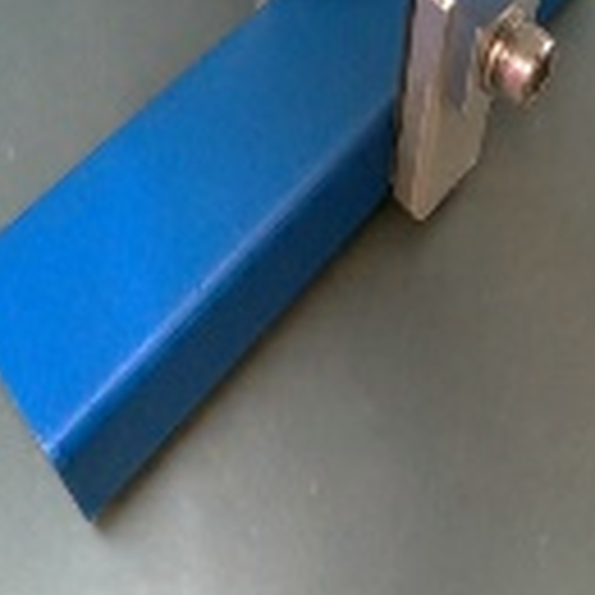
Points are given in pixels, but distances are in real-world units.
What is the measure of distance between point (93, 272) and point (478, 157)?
81mm

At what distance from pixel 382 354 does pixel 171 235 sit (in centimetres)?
4.1

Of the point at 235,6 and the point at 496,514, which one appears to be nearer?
the point at 496,514

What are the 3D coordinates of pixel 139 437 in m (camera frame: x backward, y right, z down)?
(-0.122, -0.026, 0.017)

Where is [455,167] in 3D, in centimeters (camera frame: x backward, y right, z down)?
(-13.9, 3.1, -1.9)

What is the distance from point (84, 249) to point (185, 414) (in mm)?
28

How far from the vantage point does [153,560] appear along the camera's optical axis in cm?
11.9

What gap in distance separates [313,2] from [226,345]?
0.058 meters

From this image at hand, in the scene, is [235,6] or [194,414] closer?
[194,414]

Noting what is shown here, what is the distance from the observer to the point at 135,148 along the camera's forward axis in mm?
131

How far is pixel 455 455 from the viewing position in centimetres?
12.5

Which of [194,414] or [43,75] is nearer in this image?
[194,414]

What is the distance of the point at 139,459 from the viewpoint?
0.125 m

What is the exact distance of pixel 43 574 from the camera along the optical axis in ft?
0.389

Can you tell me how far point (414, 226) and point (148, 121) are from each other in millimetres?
54

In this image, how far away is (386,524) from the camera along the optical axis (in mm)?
120

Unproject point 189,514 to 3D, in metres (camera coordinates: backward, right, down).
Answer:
(-0.122, -0.018, 0.027)

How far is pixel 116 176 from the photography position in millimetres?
128

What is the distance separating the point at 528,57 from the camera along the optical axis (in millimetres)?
115

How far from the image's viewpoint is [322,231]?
13.6 centimetres

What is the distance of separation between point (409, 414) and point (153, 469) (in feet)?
0.148
